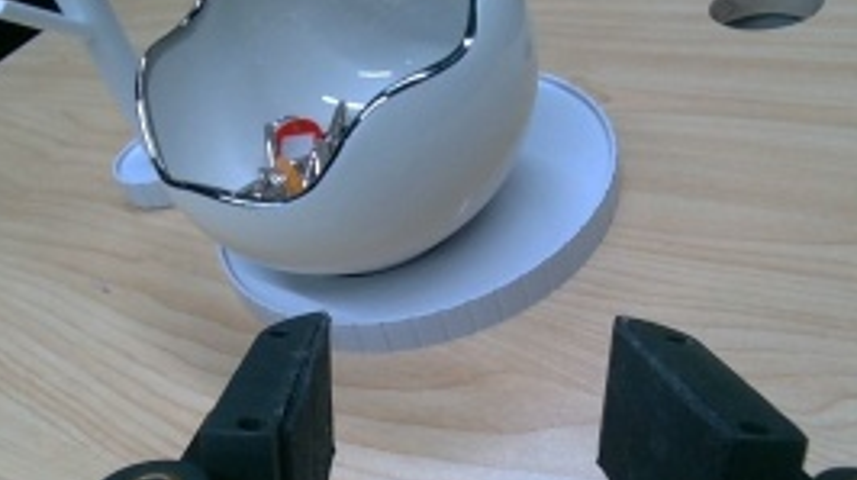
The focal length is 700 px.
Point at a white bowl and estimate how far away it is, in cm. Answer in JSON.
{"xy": [394, 37], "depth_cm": 27.4}
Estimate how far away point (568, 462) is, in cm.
20.3
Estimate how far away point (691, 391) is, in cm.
8.1
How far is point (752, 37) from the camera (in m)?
0.32
